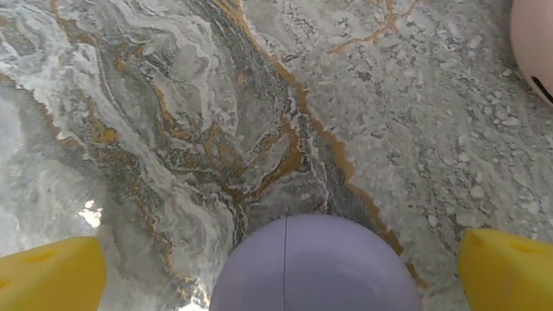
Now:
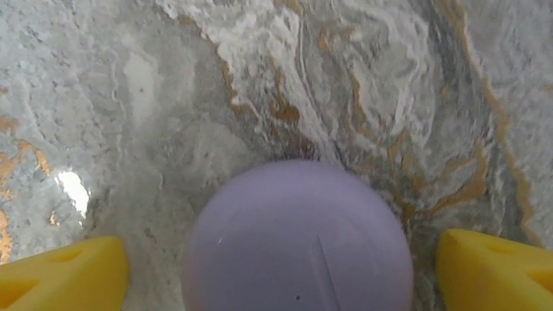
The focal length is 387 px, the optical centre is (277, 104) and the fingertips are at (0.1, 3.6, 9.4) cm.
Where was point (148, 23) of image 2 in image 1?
out of view
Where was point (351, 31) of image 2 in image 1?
[142, 46]
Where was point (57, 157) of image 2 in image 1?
out of view
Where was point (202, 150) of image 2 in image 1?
[44, 186]
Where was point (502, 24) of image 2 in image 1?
[277, 2]
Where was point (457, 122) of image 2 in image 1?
[260, 104]
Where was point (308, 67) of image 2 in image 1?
[114, 90]
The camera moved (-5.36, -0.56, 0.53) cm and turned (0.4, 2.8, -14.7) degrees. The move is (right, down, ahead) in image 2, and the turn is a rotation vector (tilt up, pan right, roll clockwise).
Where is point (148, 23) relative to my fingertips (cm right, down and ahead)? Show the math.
In image 1: out of view, so can't triangulate
Depth ≈ 9.5 cm
Right of the camera = (x − centre x) × depth / focal length = (148 − 277) × 9.5 / 387 = -3.2 cm
Down from the camera = (y − centre y) × depth / focal length = (23 − 104) × 9.5 / 387 = -2.0 cm
Offset = (right, down, depth) − fingertips = (-3.2, -2.0, 9.5) − (0.1, 3.6, 9.4) = (-3.3, -5.6, 0.1) cm
Between the fingers? no
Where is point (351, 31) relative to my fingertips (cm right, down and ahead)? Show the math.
In image 1: (142, 46)
Lens distortion: small
With the camera's turn undone = (142, 46) rotated by (-0.4, -2.8, 14.7) degrees = (140, 12)
Parallax in x = 140 − 351 = -211 px
Pixels from centre = 140 − 277 = -137 px
Depth = (focal length × move right − pixels from centre × move ahead) / parallax = (387 × (-5.36) − (-137) × 0.53) / (-211) = (-2074.32 − (-72.61)) / (-211) = -2001.71 / (-211) = 9.5 cm
Right of the camera = (x − centre x) × depth / focal length = (351 − 277) × 9.5 / 387 = 1.8 cm
Down from the camera = (y − centre y) × depth / focal length = (31 − 104) × 9.5 / 387 = -1.8 cm
Offset = (right, down, depth) − fingertips = (1.8, -1.8, 9.5) − (0.1, 3.6, 9.4) = (1.7, -5.4, 0.1) cm
Between the fingers? no
